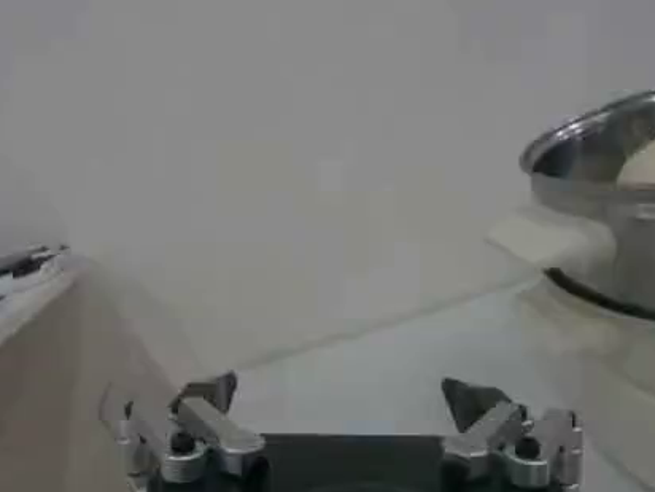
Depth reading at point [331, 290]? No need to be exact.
Point [331, 290] sits about 69 cm away.
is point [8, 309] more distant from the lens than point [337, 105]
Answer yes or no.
No
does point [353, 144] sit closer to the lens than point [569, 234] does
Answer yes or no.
No
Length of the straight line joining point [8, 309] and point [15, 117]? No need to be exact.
Straight line: 23 cm.
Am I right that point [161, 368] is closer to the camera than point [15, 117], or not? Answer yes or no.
No
